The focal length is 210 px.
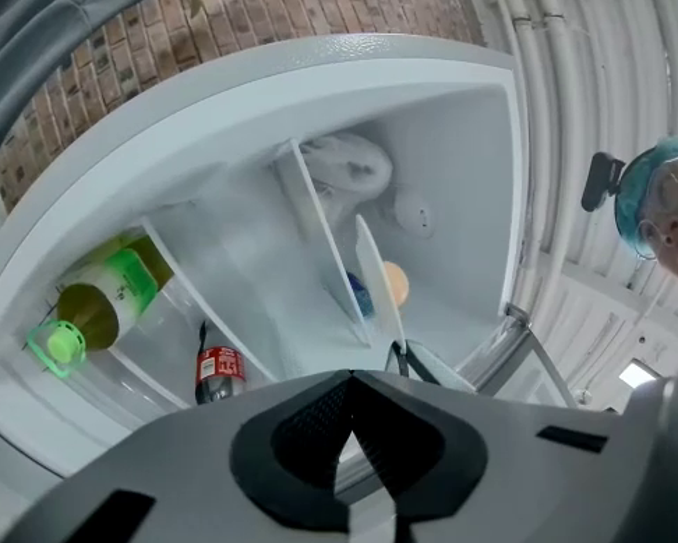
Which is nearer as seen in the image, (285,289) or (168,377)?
(168,377)

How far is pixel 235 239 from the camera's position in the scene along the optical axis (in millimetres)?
510

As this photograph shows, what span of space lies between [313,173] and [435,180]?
24.1 cm

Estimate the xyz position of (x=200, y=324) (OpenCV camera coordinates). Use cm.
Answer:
(-37.8, 14.4, 51.3)

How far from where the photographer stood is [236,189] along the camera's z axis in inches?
18.13

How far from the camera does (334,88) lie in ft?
0.354

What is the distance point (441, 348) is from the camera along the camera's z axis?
37.9 cm

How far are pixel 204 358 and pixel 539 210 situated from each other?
1691mm

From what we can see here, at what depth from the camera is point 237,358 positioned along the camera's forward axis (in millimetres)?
433

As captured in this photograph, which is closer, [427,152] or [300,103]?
[300,103]

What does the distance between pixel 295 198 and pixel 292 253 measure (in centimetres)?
16.3

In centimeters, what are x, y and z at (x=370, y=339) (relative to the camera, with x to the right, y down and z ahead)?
(6.9, 15.4, 45.7)

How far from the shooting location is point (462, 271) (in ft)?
1.260

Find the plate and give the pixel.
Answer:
(377, 275)

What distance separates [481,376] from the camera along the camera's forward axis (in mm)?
302

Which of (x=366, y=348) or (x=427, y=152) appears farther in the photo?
(x=366, y=348)

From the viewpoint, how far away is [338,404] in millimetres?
92

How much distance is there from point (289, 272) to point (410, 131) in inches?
18.55
